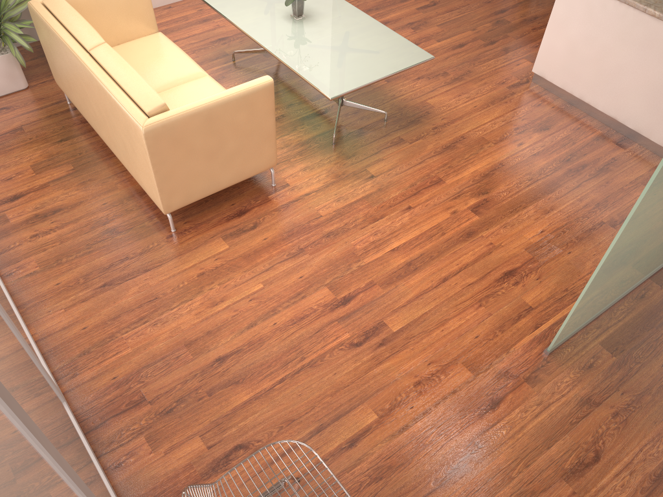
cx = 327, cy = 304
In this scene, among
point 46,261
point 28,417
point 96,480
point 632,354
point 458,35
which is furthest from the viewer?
point 458,35

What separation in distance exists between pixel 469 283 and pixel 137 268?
204cm

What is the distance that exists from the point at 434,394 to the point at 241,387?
1.02 metres

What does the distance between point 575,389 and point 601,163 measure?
207 centimetres

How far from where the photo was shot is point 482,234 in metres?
3.78

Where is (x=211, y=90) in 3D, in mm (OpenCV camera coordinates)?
(-804, -1481, 3969)

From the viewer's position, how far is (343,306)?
338 cm

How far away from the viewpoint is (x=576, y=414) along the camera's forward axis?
2985 millimetres

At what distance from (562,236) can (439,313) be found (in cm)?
112

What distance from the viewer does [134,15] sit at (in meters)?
4.33

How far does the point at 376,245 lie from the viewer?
12.1 feet

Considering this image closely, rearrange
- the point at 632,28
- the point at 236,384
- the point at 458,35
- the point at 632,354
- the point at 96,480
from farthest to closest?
the point at 458,35, the point at 632,28, the point at 632,354, the point at 236,384, the point at 96,480

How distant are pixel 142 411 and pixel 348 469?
1.09 m

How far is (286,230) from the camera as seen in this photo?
3.75 meters

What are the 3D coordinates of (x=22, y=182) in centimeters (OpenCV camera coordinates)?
(-211, -85, 396)

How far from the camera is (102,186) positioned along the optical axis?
3960mm

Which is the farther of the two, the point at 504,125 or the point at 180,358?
the point at 504,125

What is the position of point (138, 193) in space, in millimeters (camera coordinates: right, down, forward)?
(-1298, -757, 3925)

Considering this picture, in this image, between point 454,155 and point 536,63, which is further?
point 536,63

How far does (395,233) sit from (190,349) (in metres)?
1.52

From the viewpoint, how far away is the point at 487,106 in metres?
4.70

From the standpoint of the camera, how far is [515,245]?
373 cm

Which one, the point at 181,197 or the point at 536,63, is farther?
the point at 536,63
